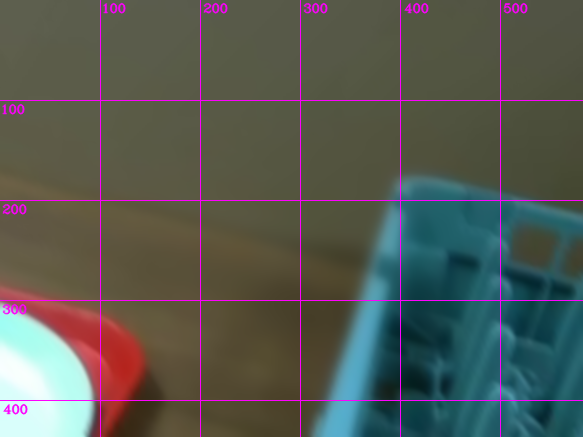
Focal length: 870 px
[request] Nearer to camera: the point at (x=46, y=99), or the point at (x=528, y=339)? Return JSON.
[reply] {"estimate": "point at (x=528, y=339)"}
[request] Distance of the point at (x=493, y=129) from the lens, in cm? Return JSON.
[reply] {"estimate_cm": 59.3}
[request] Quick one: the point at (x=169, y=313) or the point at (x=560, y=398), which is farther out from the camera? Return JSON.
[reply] {"estimate": "point at (x=169, y=313)"}
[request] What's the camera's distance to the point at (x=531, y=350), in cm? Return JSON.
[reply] {"estimate_cm": 47.4}
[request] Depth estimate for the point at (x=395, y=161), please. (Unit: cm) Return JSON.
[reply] {"estimate_cm": 61.2}
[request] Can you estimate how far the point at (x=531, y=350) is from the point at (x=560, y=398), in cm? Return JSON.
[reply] {"estimate_cm": 4.7}
